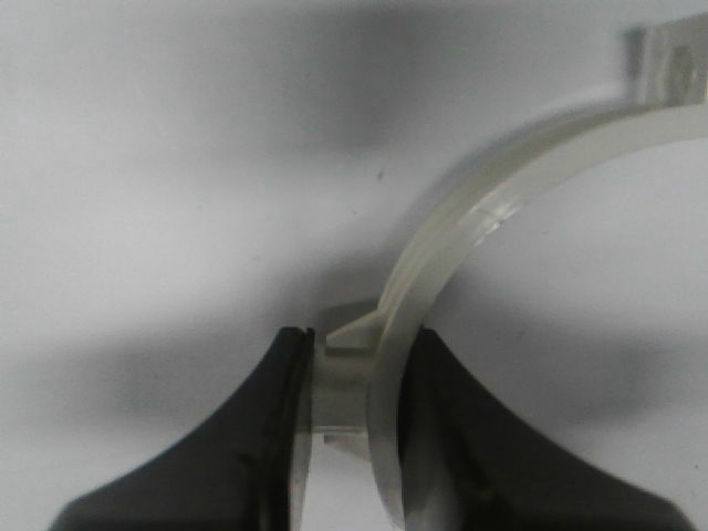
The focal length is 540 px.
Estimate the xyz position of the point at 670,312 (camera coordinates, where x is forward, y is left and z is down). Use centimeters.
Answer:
(14.0, -8.1, 1.8)

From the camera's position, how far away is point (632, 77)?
0.124m

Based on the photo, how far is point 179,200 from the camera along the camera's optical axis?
4.89 inches

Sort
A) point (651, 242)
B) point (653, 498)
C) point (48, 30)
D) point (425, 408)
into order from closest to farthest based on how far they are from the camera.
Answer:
point (653, 498) → point (425, 408) → point (48, 30) → point (651, 242)

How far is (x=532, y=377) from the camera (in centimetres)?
14.1

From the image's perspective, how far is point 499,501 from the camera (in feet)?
0.199

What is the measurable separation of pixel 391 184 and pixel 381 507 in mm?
86

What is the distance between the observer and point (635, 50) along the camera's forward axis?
0.403 ft

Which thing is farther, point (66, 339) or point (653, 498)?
point (66, 339)

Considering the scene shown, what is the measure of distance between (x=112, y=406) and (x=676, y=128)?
5.50 inches

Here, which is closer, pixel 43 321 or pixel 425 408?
pixel 425 408

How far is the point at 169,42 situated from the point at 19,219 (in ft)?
0.170

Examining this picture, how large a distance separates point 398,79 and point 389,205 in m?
0.029

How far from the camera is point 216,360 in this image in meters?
0.133

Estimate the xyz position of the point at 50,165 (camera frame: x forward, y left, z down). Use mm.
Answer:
(120, 67, -17)

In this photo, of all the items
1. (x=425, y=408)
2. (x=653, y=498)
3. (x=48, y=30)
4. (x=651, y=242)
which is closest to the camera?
(x=653, y=498)

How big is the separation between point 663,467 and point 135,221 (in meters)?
0.152

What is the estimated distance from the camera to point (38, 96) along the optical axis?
11.7cm

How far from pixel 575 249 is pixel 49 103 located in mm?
125

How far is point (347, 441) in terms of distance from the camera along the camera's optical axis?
0.413 feet

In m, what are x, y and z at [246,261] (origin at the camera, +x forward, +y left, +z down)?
(0.128, 0.026, 0.005)

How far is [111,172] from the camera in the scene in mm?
122

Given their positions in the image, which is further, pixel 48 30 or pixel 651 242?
pixel 651 242
